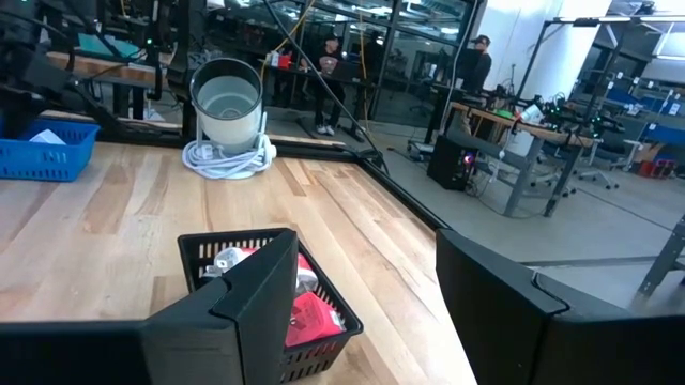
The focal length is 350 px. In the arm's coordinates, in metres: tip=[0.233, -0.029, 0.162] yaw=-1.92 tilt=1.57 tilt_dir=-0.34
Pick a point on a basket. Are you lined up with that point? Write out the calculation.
Basket: pixel (310, 357)
Where the gripper would land if lowered vertically: below the image
Offset right in the image ≈ -0.008 m
Offset up in the image ≈ 0.100 m
Image right, in the arm's axes = (cos(yaw), sin(yaw)) = (cos(-1.92), sin(-1.92)) = (-0.342, -0.940)
Image up, in the arm's axes = (-sin(yaw), cos(yaw)) = (0.940, -0.342)
Move = offset right × image right + offset up × image up = -0.008 × (-0.342, -0.940) + 0.100 × (0.940, -0.342) = (0.097, -0.027) m
Goal = tip + move = (0.233, -0.029) + (0.097, -0.027) = (0.330, -0.056) m
Length of the move = √(0.097² + (-0.027)²) = 0.101 m
Lined up (within 0.02 m)? 0.101 ≥ 0.02, so no
